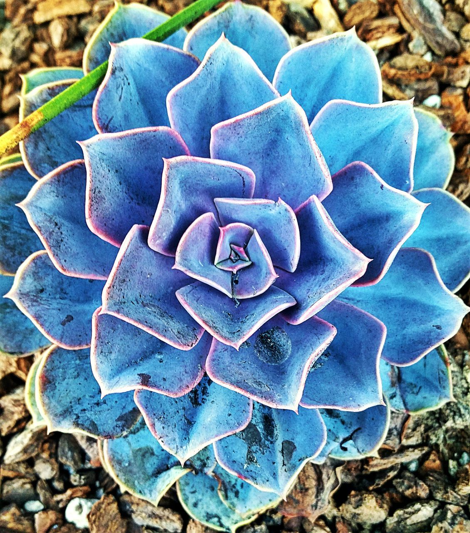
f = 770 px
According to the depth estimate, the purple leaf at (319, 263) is 26 centimeters from the camera.
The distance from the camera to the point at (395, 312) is 29 centimeters.
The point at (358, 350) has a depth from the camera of 27 centimeters.
